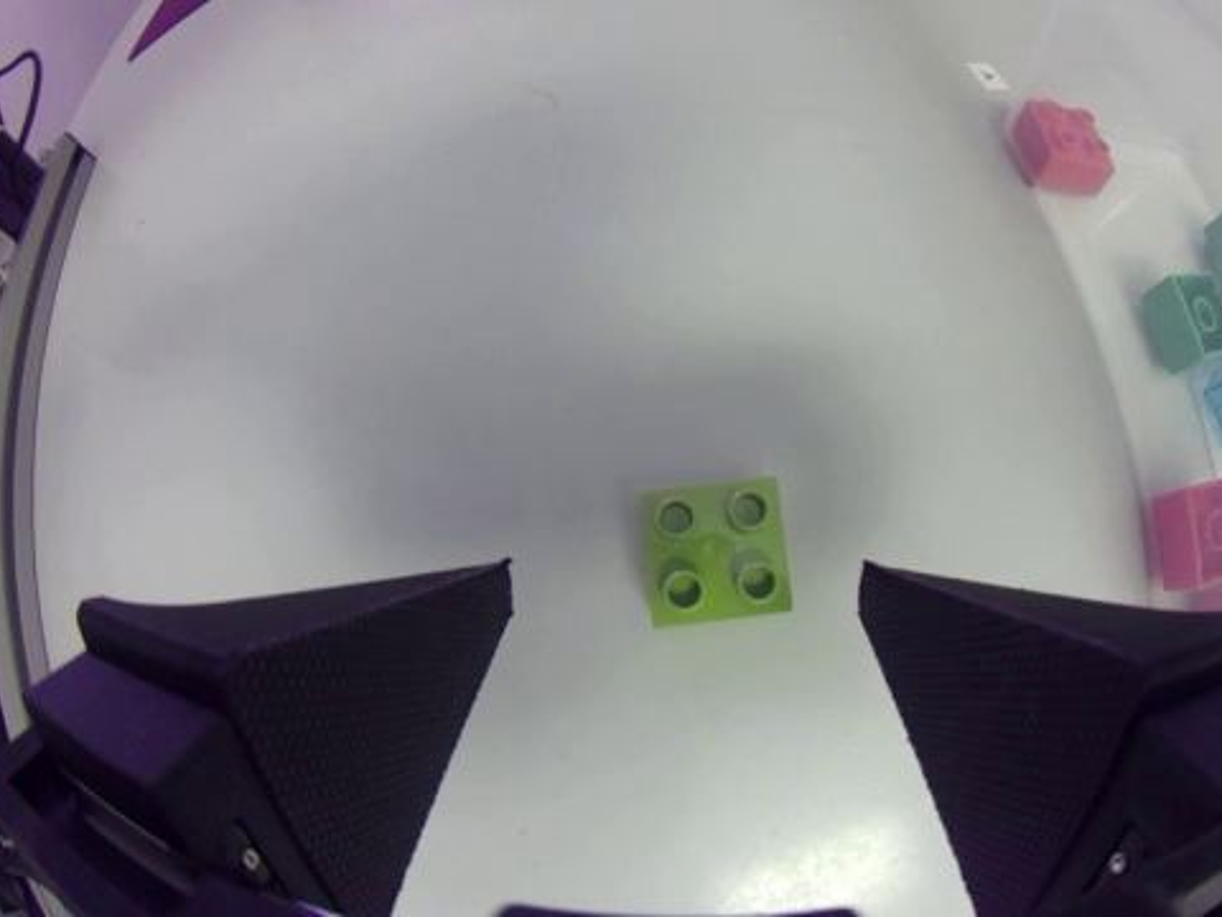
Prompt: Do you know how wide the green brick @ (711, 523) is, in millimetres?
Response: 32 millimetres

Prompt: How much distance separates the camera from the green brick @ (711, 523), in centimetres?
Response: 12.8 centimetres

